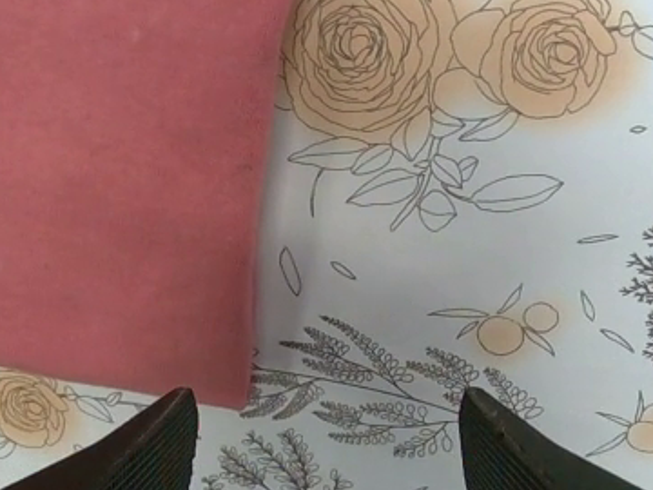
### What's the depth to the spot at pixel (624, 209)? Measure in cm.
17 centimeters

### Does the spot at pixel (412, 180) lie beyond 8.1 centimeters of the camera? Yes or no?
Yes

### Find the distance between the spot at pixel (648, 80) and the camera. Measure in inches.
6 inches

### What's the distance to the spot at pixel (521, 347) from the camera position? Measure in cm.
18 centimeters

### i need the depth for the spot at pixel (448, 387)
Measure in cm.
18 centimeters

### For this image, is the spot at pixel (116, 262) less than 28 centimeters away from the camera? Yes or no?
Yes

